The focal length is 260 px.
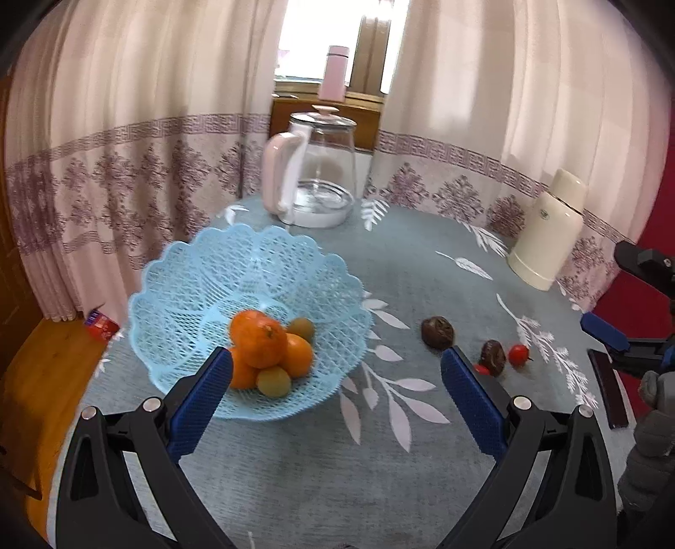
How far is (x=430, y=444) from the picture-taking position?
0.181 meters

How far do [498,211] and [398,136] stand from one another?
370 mm

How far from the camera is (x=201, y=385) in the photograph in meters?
0.079

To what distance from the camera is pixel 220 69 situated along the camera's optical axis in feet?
1.356

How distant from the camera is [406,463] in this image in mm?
166

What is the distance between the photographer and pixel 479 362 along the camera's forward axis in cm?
24.8

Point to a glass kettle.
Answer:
[320, 168]

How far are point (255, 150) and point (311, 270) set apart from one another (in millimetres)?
449

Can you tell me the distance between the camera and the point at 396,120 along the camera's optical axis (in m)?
0.482

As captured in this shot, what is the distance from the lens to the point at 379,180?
0.574 m

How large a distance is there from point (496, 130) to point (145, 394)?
2.579 ft

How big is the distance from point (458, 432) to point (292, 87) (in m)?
0.840

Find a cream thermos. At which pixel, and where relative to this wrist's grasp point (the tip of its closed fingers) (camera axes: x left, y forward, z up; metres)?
(548,228), offset (-0.412, 0.239, 0.129)

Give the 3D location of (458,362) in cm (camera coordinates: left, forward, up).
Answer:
(-5.1, 9.4, -3.5)

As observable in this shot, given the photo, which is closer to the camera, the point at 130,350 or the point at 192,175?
the point at 130,350

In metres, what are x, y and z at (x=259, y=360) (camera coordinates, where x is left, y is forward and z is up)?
(0.054, 0.175, -0.060)

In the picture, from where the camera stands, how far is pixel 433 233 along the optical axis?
49.6cm

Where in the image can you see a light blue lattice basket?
[202, 270]

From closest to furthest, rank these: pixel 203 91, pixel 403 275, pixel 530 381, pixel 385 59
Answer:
pixel 530 381, pixel 403 275, pixel 203 91, pixel 385 59

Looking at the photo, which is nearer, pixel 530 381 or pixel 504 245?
pixel 530 381
